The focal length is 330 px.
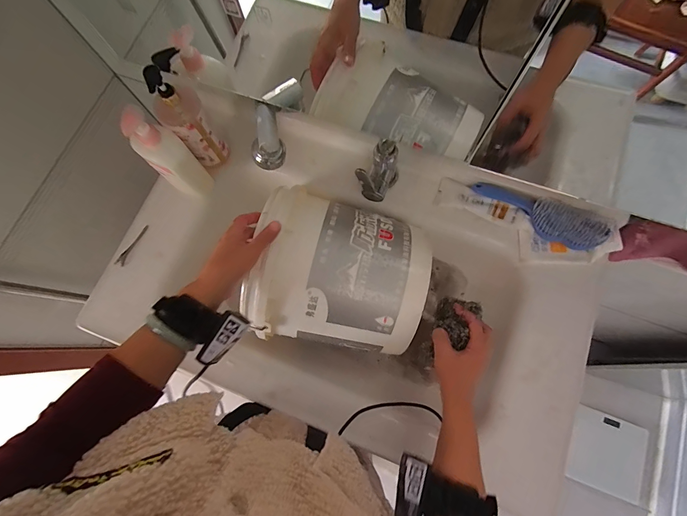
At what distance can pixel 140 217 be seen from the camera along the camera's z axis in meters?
0.606

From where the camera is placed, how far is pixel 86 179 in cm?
77.2

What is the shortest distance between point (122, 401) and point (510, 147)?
65.3 centimetres

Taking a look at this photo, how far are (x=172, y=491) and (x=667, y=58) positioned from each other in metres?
2.167

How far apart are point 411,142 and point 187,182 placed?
1.259 ft

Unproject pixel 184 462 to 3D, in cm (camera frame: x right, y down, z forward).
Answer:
(-12.0, 15.5, 24.9)

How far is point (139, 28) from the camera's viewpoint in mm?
757

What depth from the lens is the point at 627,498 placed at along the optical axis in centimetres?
118.5

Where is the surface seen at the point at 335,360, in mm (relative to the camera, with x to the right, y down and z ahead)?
(-15, 196, 630)

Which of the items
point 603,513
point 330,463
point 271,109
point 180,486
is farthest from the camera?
point 603,513

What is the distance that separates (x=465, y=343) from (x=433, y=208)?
25.0 cm

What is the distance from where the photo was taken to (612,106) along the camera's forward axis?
610 millimetres

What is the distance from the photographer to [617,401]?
1402 mm

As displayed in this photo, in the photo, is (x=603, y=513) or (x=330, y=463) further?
(x=603, y=513)

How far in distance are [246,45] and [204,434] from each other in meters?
0.735

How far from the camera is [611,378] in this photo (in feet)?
4.693

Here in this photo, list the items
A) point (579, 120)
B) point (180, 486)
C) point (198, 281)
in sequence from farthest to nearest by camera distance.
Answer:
point (579, 120), point (198, 281), point (180, 486)

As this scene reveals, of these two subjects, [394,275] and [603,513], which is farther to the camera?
[603,513]

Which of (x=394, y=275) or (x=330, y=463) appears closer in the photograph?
(x=330, y=463)

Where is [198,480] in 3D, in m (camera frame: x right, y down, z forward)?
(-0.110, 0.169, 0.250)

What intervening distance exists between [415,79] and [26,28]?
0.889 metres

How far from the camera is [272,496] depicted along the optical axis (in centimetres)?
25.2

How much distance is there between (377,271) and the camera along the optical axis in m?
0.475
